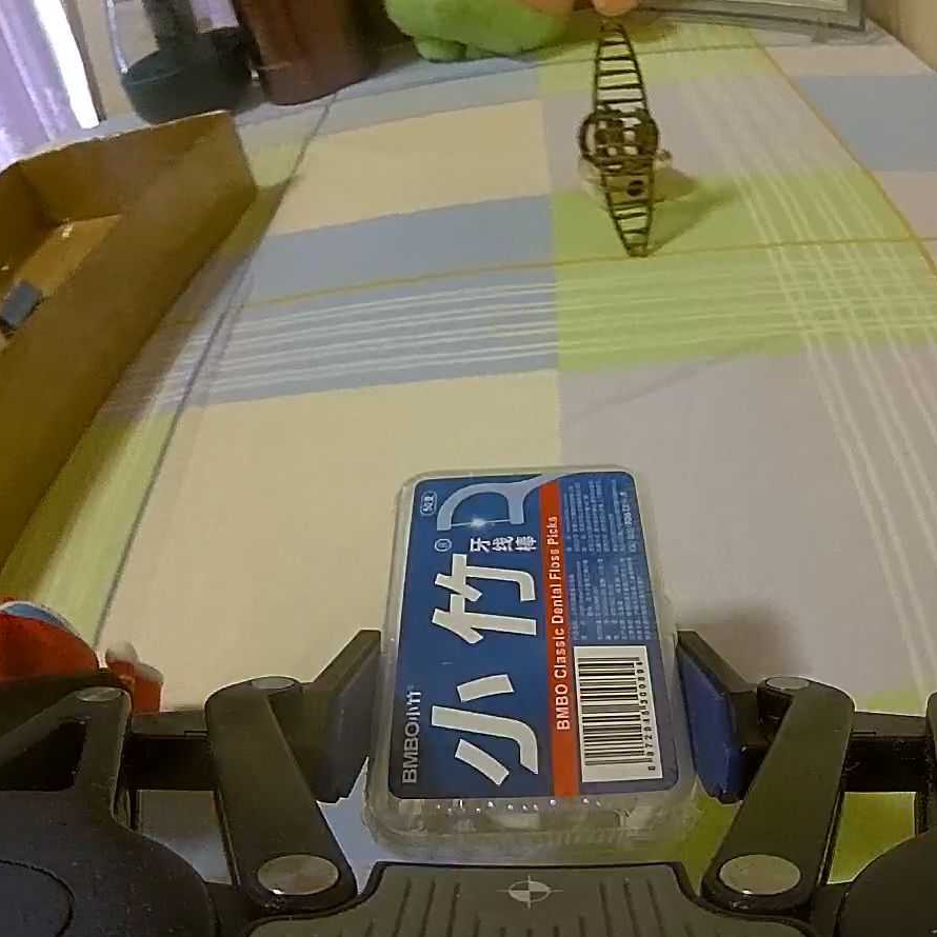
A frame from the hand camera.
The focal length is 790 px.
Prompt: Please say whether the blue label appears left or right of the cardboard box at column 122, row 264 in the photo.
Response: right

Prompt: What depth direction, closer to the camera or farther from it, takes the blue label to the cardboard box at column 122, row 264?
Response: farther

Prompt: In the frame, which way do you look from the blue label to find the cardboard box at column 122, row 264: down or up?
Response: up

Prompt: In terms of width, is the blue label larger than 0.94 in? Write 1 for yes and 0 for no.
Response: 1

